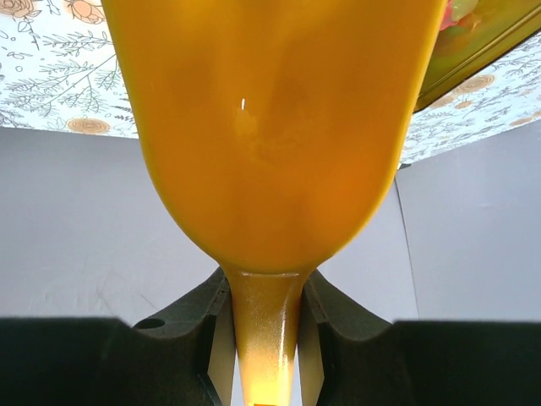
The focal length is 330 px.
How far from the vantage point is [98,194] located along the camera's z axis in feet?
1.353

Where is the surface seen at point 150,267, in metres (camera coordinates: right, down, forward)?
(-0.157, 0.080, 0.434)

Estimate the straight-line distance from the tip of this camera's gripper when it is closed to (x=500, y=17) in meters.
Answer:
0.195

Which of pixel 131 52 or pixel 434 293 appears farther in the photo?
pixel 434 293

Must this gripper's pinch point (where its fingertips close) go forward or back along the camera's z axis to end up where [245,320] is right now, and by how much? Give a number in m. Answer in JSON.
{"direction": "back", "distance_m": 0.047}

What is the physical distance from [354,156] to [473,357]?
0.051 metres

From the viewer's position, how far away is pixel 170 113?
70 millimetres

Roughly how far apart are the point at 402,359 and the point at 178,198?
6.3 centimetres

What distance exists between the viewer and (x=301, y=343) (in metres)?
0.096

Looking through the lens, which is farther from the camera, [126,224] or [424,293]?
[424,293]

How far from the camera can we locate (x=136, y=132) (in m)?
0.378

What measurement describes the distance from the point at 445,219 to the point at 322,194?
0.664 metres

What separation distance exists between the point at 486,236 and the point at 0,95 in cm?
71.1

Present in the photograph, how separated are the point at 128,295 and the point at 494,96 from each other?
19.97 inches

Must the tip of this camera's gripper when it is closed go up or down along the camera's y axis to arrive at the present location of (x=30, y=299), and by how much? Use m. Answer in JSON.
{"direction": "down", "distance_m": 0.084}

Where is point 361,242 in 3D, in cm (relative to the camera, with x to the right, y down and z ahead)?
(17.7, 6.9, 65.0)

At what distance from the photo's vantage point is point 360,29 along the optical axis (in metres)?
0.061

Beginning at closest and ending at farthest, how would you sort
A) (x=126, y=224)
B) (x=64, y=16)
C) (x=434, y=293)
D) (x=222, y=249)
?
(x=222, y=249) < (x=64, y=16) < (x=126, y=224) < (x=434, y=293)

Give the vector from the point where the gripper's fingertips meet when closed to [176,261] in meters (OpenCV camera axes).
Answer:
(-0.128, 0.056, 0.304)

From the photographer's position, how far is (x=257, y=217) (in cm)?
8.3

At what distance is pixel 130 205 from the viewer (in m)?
0.431

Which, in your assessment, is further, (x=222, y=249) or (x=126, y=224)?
(x=126, y=224)

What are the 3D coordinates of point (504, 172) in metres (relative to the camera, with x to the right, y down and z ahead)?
(0.407, -0.060, 0.573)

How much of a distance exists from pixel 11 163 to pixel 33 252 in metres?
0.103

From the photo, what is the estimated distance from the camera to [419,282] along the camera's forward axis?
0.698 m

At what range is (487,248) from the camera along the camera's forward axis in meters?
0.595

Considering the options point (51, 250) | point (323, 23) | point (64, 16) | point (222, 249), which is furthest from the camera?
point (51, 250)
